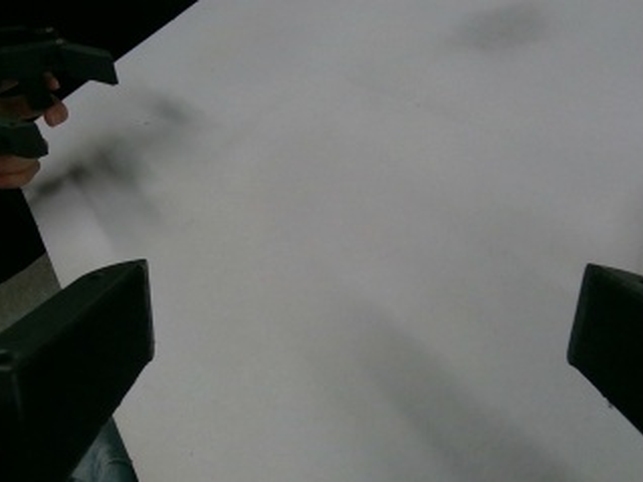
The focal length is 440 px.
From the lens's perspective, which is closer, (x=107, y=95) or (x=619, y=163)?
(x=619, y=163)

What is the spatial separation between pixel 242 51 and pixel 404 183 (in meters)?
0.262

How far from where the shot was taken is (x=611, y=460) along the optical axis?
146 mm

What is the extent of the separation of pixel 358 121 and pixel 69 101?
40.6cm

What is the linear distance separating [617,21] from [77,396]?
0.328 meters

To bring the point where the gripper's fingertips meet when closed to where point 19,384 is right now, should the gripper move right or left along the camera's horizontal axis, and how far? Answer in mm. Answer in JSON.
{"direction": "left", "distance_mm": 46}

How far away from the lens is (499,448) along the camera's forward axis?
6.30 inches

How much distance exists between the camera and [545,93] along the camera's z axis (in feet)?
0.818

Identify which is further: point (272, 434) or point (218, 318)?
point (218, 318)

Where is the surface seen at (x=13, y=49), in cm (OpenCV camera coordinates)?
(-22.5, -14.0, 31.2)

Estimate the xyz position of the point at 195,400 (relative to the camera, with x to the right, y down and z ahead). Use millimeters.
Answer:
(-63, 81, 219)

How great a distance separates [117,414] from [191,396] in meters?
0.047

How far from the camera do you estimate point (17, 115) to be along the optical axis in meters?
0.344

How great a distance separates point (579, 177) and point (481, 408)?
0.121 m

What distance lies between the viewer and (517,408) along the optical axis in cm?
16.5

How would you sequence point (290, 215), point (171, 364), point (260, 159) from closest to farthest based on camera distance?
point (171, 364) → point (290, 215) → point (260, 159)

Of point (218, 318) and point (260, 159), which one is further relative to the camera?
point (260, 159)

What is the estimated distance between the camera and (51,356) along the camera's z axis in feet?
0.202

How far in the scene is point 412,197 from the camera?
9.51 inches

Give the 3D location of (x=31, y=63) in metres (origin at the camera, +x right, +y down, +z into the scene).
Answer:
(-0.213, -0.131, 0.314)

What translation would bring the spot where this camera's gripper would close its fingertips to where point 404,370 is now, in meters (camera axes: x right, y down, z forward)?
(0.029, 0.050, 0.077)

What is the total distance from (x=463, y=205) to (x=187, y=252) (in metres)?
0.173

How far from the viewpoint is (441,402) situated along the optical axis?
177 mm

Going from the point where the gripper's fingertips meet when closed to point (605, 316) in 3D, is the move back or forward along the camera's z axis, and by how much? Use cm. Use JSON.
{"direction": "back", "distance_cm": 2.9}

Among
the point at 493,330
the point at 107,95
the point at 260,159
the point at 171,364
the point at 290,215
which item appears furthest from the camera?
the point at 107,95

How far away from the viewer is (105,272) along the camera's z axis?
0.085 m

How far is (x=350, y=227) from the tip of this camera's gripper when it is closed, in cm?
13.5
